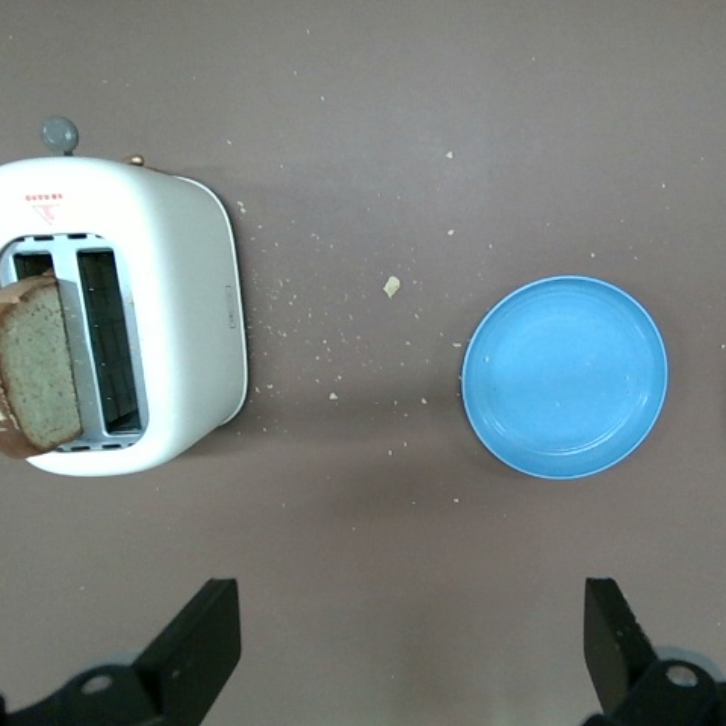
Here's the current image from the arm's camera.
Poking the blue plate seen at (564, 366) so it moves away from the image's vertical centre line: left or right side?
Left.

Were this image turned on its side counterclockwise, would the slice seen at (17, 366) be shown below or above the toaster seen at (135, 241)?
Below.

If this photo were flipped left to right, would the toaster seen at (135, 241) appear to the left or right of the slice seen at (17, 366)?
Left.

